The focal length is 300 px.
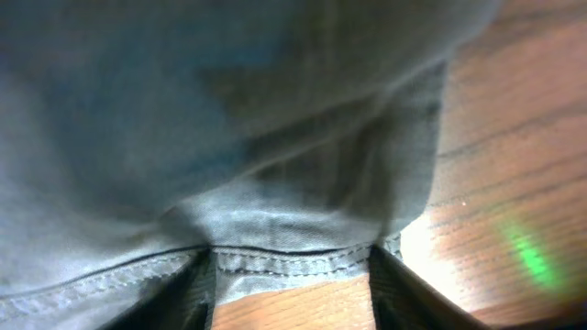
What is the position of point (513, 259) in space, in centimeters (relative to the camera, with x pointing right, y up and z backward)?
(7.9, -3.4, -10.5)

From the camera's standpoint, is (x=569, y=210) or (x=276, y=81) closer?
(x=276, y=81)

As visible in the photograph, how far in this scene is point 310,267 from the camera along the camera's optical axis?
104mm

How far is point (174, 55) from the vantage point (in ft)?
0.198

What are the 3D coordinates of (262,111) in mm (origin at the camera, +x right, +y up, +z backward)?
(-6, 12, -69)

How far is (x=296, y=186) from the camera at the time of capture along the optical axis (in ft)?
0.271

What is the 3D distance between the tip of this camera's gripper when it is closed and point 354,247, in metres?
0.023

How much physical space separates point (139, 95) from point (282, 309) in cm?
10.0

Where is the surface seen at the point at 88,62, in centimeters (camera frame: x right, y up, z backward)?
(-4.2, 2.1, -6.1)

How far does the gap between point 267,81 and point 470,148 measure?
5.4cm

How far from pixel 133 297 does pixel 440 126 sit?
0.118 meters

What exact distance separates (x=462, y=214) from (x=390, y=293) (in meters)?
0.043

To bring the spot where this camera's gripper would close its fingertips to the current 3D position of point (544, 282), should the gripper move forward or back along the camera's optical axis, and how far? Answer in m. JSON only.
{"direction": "forward", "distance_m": 0.019}

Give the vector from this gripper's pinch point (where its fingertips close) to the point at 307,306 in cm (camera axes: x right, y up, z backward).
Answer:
(0.7, -2.4, -2.7)

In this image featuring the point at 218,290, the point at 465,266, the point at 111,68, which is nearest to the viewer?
the point at 111,68

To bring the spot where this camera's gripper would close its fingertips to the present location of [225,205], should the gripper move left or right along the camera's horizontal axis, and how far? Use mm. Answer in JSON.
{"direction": "left", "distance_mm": 19}

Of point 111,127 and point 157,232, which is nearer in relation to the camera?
point 111,127

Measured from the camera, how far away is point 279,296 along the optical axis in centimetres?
11.7

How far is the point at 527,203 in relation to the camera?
0.290 feet

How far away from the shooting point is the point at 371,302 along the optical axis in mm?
78

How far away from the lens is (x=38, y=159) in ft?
0.245

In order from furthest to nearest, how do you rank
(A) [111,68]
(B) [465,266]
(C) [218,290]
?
(B) [465,266] → (C) [218,290] → (A) [111,68]

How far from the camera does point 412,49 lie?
0.061 m

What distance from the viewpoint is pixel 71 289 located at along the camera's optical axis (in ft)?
0.352

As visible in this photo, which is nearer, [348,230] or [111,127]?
[111,127]

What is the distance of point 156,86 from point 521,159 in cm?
9.3
